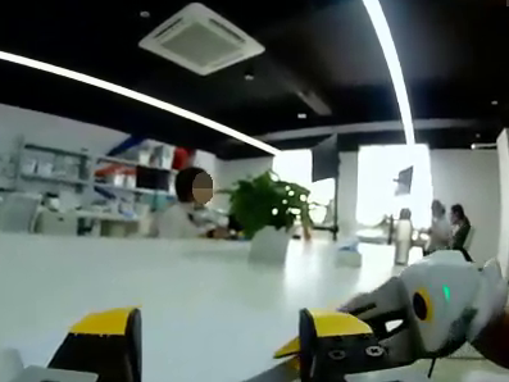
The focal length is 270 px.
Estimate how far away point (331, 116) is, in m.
4.65
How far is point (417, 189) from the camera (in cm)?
445.5
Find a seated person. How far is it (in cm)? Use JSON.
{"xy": [194, 205], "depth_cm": 182.3}
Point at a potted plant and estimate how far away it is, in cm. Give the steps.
Location: (268, 208)
Opposite edges: (257, 175), (288, 243)
Apparent span = √((288 - 257)² + (243 - 175)²) = 75 px
Real span ≈ 26.4 cm
Distance = focal length × real span / apparent span = 270 × 26.4 / 75 = 95.0 cm
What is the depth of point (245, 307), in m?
0.45
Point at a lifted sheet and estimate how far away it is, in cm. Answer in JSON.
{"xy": [191, 353], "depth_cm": 24.7}
